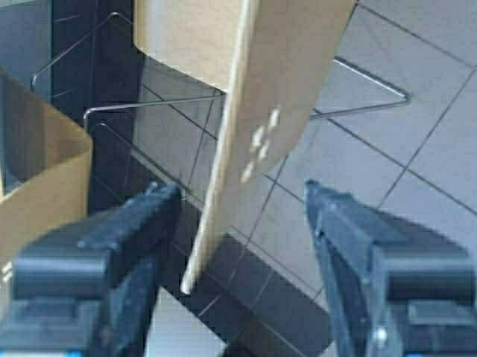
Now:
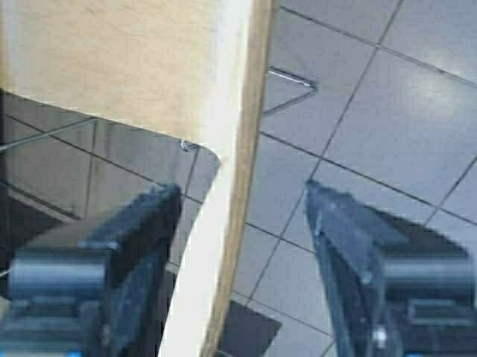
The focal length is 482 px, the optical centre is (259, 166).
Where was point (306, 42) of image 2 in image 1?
[408, 56]
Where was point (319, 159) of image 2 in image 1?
[403, 169]
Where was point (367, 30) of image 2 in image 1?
[467, 52]
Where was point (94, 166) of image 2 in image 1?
[204, 140]
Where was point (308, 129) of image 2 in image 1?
[397, 138]
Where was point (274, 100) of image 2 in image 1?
[370, 105]
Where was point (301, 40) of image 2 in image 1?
[403, 53]
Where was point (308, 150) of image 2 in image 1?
[394, 158]
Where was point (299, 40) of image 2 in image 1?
[402, 53]
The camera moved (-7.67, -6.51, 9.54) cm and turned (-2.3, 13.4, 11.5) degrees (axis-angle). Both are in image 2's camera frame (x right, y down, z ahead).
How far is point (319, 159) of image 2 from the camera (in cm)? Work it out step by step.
Match in image 1: (403, 169)
Lens distortion: small
Without the rotation = (403, 169) rotated by (2.3, -13.4, -11.5) degrees = (283, 133)
Shift in x = 283 - 319 = -36 px
Pixels from centre = 283 - 259 = 24 px
Depth = (focal length * move right - pixels from centre * move ahead) / shift = (482 * (-7.67) - 24 * 9.54) / (-36) = (-3696.94 - 228.96) / (-36) = -3925.9 / (-36) = 109.1 cm
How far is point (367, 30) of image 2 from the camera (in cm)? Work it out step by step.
Match in image 1: (467, 52)
Lens distortion: small
Without the rotation = (467, 52) rotated by (2.3, -13.4, -11.5) degrees = (319, 13)
Shift in x = 319 - 367 = -48 px
Pixels from centre = 319 - 259 = 60 px
Depth = (focal length * move right - pixels from centre * move ahead) / shift = (482 * (-7.67) - 60 * 9.54) / (-48) = (-3696.94 - 572.4) / (-48) = -4269.34 / (-48) = 88.9 cm
